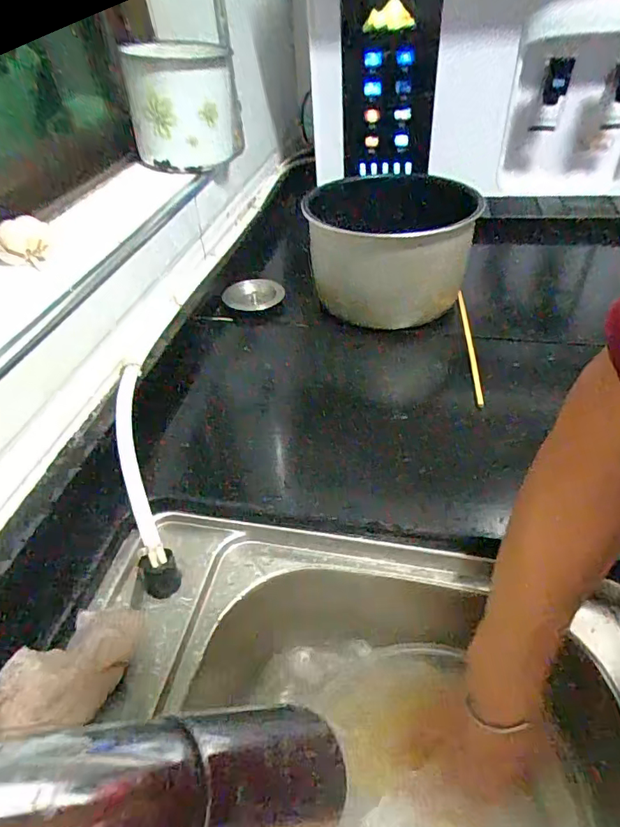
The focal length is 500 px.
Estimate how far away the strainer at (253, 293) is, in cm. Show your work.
Endpoints: (221, 297), (285, 294)
Physical size ≈ 9.0 cm
Size in the image = √((285 − 221)² + (297 − 294)²) = 64 px
Distance = focal length × physical size / size in the image = 500 × 9.0 / 64 = 70.3 cm
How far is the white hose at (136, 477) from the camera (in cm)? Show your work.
Endpoints: (125, 365), (152, 567)
Physical size ≈ 19.0 cm
Size in the image = √((152 − 125)² + (567 − 365)²) = 204 px
Distance = focal length × physical size / size in the image = 500 × 19.0 / 204 = 46.6 cm
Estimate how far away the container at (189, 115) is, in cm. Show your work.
Endpoints: (181, 42), (181, 173)
Physical size ≈ 17.2 cm
Size in the image = 173 − 42 = 131 px
Distance = focal length × physical size / size in the image = 500 × 17.2 / 131 = 65.6 cm
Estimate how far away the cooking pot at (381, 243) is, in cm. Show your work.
Endpoints: (300, 209), (484, 209)
Physical size ≈ 24.0 cm
Size in the image = 484 − 300 = 184 px
Distance = focal length × physical size / size in the image = 500 × 24.0 / 184 = 65.2 cm
